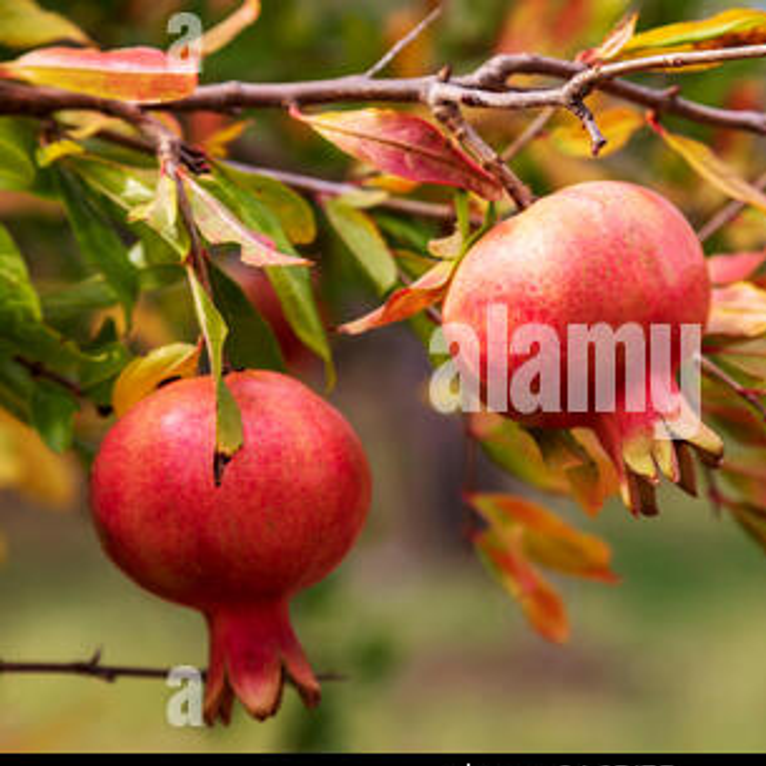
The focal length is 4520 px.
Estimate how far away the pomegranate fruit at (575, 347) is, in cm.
120.9
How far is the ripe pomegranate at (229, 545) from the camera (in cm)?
122.9
